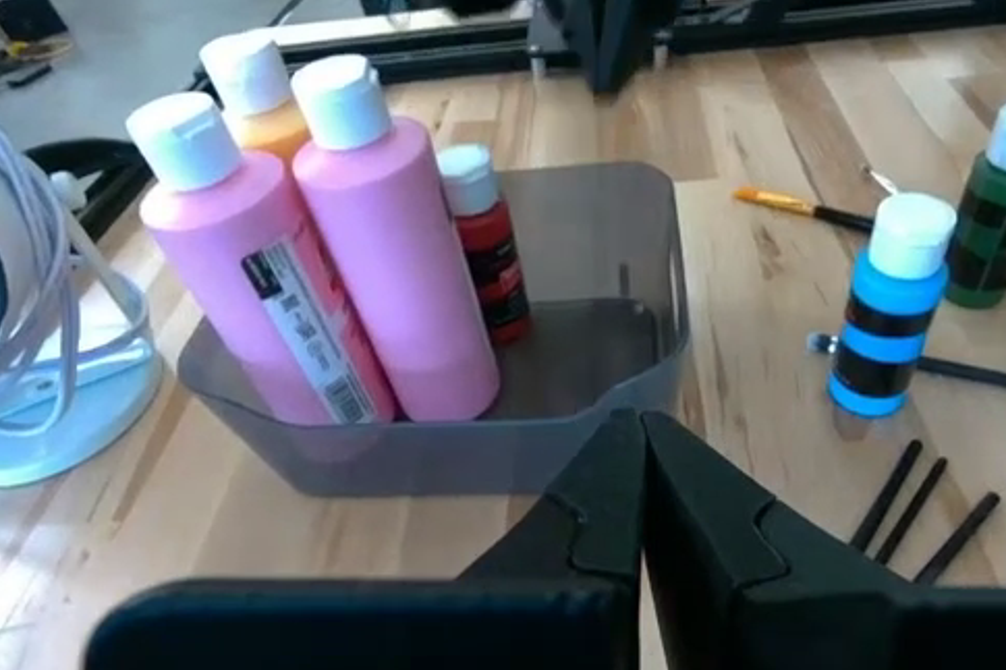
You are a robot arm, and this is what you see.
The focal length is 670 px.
**Would rotating the camera to the right push the blue black-banded bottle at pixel (x=901, y=276) further from the centre of view?**
no

**Sweeping across the picture rightward, which of the small red bottle at pixel (x=478, y=206) or the blue black-banded bottle at pixel (x=901, y=276) gets touched last?**
the blue black-banded bottle

